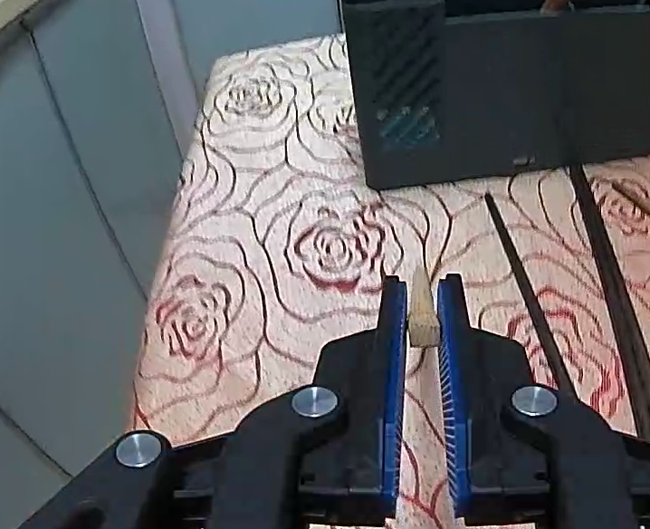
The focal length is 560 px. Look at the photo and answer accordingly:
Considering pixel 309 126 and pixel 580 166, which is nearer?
pixel 580 166

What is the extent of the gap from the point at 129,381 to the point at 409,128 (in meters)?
0.833

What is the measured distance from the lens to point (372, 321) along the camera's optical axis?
289 mm

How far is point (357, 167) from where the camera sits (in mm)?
391

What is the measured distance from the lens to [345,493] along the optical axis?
7.3 centimetres

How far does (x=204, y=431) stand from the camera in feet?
0.836

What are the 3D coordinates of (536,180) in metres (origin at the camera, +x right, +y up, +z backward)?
(0.139, 0.053, -0.346)

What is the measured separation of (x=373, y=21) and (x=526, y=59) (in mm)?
94

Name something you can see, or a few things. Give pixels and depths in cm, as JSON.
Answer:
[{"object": "rose-patterned tablecloth", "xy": [324, 245], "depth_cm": 33.6}]

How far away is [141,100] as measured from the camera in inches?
44.97

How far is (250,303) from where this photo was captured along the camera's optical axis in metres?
0.312

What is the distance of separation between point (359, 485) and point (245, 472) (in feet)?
0.051

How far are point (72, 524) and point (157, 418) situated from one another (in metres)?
0.210

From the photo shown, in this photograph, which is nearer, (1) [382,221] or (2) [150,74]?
(1) [382,221]

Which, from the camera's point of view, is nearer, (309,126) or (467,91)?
(467,91)

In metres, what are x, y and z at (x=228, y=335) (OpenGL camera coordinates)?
(-0.052, -0.039, -0.298)

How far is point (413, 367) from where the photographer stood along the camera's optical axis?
0.264 meters

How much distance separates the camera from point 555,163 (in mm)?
348
